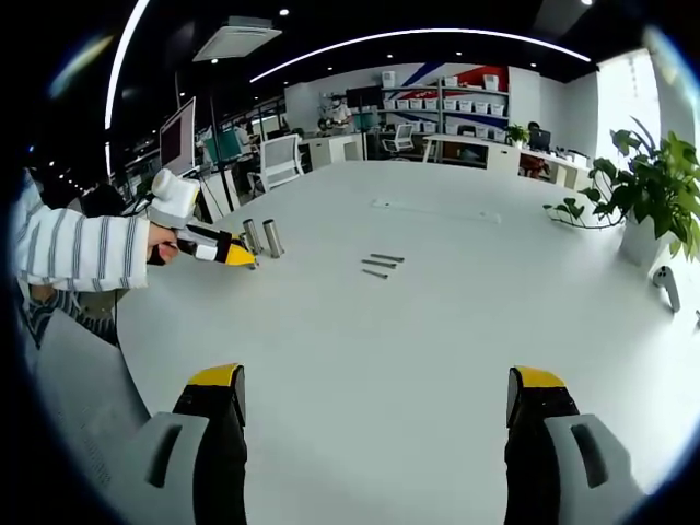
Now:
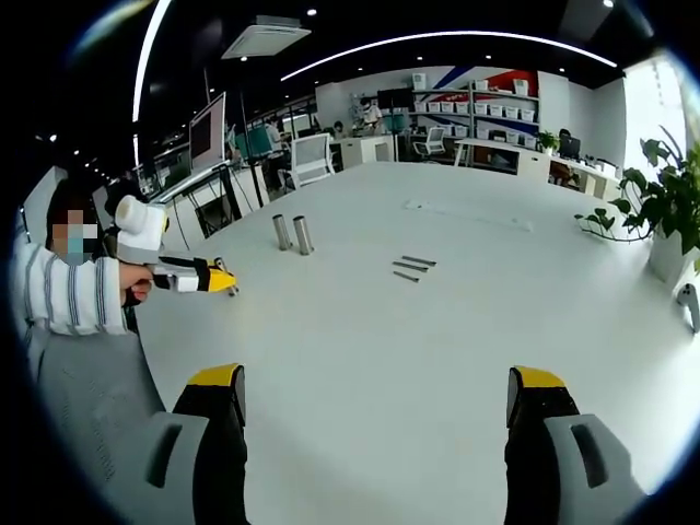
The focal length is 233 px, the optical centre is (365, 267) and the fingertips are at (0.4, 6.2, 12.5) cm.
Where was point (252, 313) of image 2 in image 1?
[228, 317]
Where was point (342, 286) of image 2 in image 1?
[314, 286]
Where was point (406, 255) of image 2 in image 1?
[374, 253]
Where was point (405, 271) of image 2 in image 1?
[373, 269]
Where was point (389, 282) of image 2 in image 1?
[360, 280]
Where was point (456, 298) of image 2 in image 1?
[426, 292]
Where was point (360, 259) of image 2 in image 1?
[330, 259]
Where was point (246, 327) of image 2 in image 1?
[224, 331]
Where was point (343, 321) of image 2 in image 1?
[317, 320]
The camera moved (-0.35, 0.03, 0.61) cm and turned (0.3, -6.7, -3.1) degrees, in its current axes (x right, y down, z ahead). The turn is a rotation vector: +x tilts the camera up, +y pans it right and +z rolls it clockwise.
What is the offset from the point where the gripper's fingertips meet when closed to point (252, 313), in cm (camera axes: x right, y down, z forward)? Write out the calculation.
In image 1: (228, 317)
Lens distortion: too large to triangulate
Depth ≈ 27.5 cm
Right of the camera ≈ -14.8 cm
Down from the camera ≈ 6.0 cm
From the fingertips = (right, down, depth) - fingertips = (-14.8, 6.0, 27.5) - (0.4, 6.2, 12.5) = (-15.2, -0.2, 15.0) cm
Between the fingers? no
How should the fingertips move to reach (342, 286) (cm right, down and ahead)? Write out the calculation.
In image 1: (314, 286)
Lens distortion: small
With the camera's turn undone = (314, 286) rotated by (-0.3, 6.7, 3.1) degrees = (341, 285)
Disparity in x = 341 - 342 = -1 px, too small to triangulate
Depth ≈ 30.5 cm
Right of the camera = (x - centre x) · depth / focal length = (342 - 365) · 30.5 / 233 = -3.0 cm
Down from the camera = (y - centre y) · depth / focal length = (286 - 267) · 30.5 / 233 = 2.5 cm
From the fingertips = (right, down, depth) - fingertips = (-3.0, 2.5, 30.5) - (0.4, 6.2, 12.5) = (-3.4, -3.7, 18.0) cm
Between the fingers? no
